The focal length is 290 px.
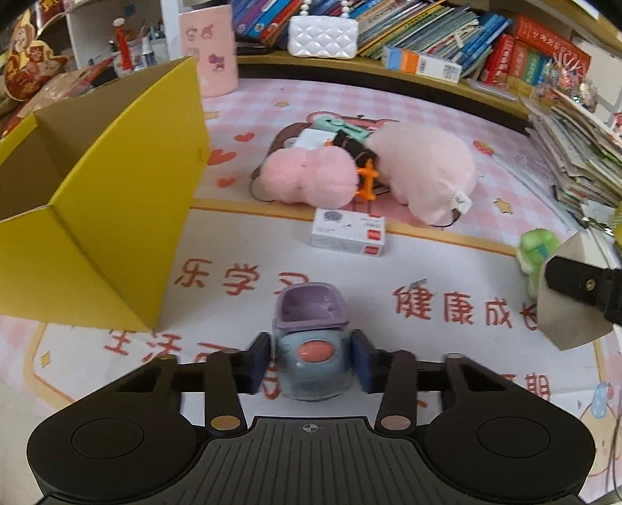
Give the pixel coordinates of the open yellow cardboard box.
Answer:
(117,194)

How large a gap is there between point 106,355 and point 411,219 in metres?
0.27

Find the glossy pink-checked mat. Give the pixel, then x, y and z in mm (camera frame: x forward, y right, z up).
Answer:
(428, 116), at (393, 185, 243)

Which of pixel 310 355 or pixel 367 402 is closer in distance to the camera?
pixel 310 355

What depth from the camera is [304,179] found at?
0.699ft

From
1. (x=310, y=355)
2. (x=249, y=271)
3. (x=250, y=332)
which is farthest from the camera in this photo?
(x=249, y=271)

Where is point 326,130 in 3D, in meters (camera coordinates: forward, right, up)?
(0.318, 0.017, 0.165)

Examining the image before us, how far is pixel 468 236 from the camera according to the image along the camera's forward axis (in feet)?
0.79

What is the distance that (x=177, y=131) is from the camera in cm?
19.9

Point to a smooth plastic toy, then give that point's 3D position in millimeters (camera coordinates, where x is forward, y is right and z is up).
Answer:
[311, 349], at (124, 0, -36)

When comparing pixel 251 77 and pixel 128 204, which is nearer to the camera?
pixel 128 204

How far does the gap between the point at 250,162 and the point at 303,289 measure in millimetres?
193

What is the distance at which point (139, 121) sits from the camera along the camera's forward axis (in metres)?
0.14

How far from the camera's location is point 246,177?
273 millimetres

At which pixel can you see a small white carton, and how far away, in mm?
(348, 233), 213 mm

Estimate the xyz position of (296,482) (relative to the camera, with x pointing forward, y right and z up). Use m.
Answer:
(0.043, -0.003, -0.040)

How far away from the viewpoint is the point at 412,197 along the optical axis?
0.23m

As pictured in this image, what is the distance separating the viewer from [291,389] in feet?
0.42

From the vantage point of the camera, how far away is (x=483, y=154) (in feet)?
1.11

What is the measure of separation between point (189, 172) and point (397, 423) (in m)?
0.25

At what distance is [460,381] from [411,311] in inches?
4.80
